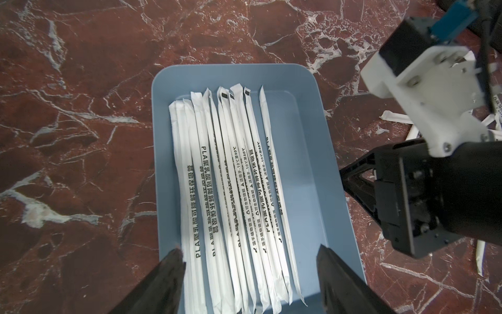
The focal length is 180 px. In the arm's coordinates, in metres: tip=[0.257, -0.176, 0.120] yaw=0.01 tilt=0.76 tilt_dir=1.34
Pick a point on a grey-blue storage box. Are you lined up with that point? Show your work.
Grey-blue storage box: at (314, 195)
Where the gripper would land, going straight down: (230, 231)
Error right in the image ≈ 0.103 m
Error up in the image ≈ 0.037 m
Image right, in the arm's axes = (cos(yaw), sin(yaw)) = (cos(0.01), sin(0.01)) = (1.000, 0.010)
Image up, in the arm's axes = (-sin(yaw), cos(yaw)) = (-0.010, 1.000)
Move = error right * image right + error up * image up = 0.103 * (1.000, 0.010) + 0.037 * (-0.010, 1.000) = (0.103, 0.038) m
Target = tip + move = (0.257, -0.176) + (0.103, 0.038) = (0.360, -0.138) m
Length of the move = sqrt(0.103^2 + 0.038^2) = 0.110 m
Lined up (within 0.02 m)? 0.110 >= 0.02, so no
